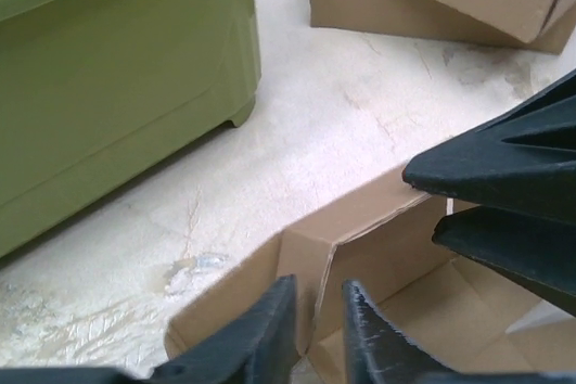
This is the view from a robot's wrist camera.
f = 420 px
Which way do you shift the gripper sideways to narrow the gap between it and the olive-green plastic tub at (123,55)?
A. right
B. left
B
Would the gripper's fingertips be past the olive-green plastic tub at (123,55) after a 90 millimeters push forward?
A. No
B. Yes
A
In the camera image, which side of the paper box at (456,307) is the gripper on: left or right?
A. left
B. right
A
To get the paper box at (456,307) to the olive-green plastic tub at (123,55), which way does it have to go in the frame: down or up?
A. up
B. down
A
